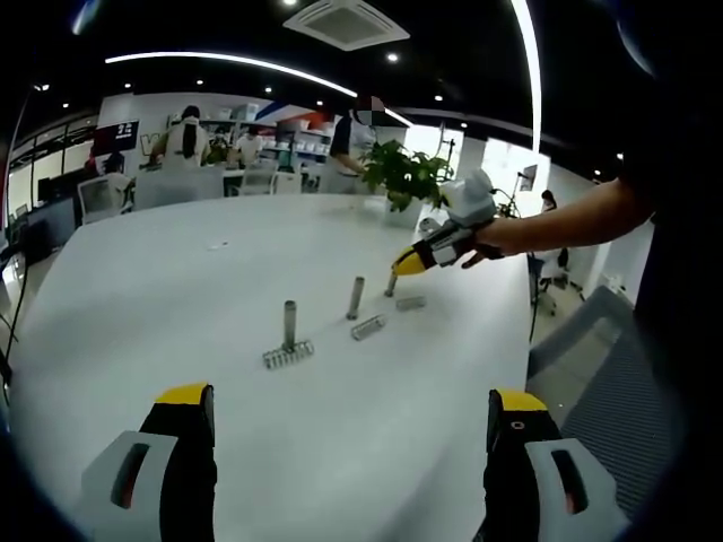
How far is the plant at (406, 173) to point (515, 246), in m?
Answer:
It comes to 0.604 m.
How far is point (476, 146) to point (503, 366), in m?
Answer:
It comes to 5.272 m.
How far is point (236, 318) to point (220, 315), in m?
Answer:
It comes to 0.023 m.
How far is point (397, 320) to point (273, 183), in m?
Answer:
It comes to 3.077 m.
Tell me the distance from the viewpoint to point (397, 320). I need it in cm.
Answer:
The camera is 32.4 cm from point (397, 320).
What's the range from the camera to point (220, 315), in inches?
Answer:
That's 10.2 in.
